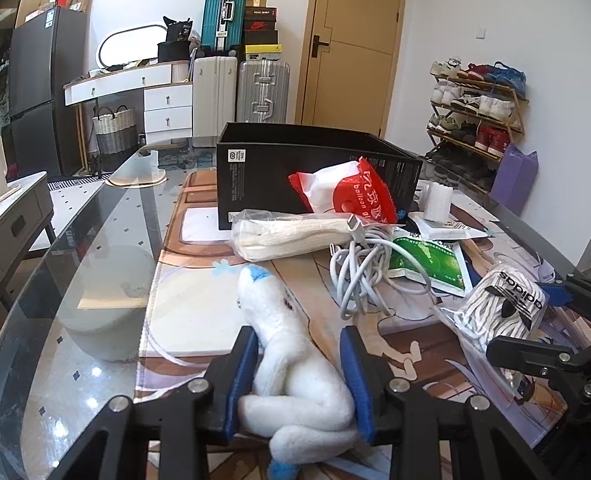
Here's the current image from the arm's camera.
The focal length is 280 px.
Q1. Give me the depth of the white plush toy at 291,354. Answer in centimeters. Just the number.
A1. 9.0

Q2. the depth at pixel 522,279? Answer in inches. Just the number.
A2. 6.5

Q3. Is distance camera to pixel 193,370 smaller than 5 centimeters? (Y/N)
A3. N

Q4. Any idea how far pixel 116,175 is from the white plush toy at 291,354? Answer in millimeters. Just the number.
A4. 397

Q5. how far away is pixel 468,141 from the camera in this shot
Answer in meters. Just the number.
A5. 1.360

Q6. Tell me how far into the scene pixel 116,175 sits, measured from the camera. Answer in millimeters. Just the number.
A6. 344

